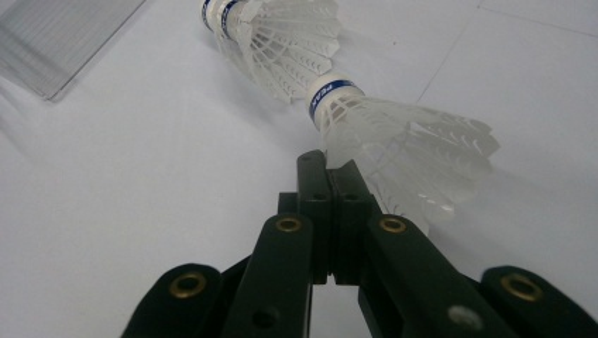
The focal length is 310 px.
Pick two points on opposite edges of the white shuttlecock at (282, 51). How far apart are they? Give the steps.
Real size ~ 7.7 cm
Opposite edges: (222, 51), (334, 51)
Apparent size = 334 - 222 = 112 px
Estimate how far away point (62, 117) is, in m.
0.23
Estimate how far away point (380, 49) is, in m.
0.19
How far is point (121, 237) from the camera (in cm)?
18.1
